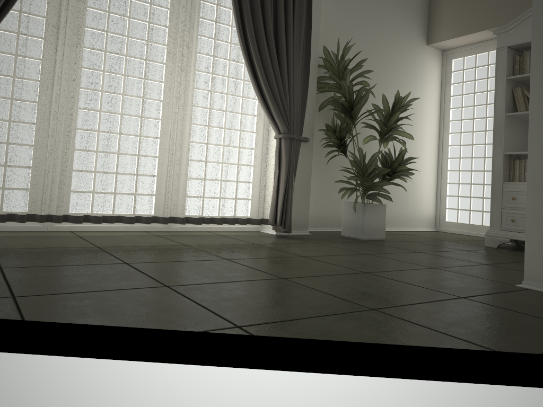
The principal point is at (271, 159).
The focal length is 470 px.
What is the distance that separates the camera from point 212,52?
4.11m

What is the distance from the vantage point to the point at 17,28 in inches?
129

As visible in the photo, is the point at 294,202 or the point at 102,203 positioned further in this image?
the point at 294,202

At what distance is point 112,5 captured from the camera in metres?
3.65

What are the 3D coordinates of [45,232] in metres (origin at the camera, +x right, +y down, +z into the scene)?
(-1.72, 0.56, 3.56)

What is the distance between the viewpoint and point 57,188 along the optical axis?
341 cm

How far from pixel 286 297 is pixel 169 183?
213 centimetres

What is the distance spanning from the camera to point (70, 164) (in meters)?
3.51

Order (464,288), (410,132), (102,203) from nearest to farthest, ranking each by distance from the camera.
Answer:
(464,288) → (102,203) → (410,132)

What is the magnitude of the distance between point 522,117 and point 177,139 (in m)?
3.44

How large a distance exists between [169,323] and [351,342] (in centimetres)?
68

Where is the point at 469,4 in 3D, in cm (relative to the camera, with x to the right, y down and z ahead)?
(247, -193, 585)

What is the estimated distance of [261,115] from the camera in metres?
4.44

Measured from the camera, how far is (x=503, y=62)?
15.5 ft

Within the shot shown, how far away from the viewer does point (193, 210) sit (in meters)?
4.00

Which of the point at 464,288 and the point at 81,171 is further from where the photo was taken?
the point at 81,171

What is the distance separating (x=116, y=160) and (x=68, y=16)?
1127 millimetres

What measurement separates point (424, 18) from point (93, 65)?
456 centimetres

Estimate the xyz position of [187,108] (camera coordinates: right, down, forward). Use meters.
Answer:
(-0.72, -0.44, 4.03)

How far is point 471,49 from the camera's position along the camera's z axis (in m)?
6.17

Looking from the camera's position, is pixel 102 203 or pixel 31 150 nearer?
pixel 31 150

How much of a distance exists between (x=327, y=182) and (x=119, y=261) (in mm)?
3156

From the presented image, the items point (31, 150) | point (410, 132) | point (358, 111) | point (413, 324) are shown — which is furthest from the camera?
point (410, 132)
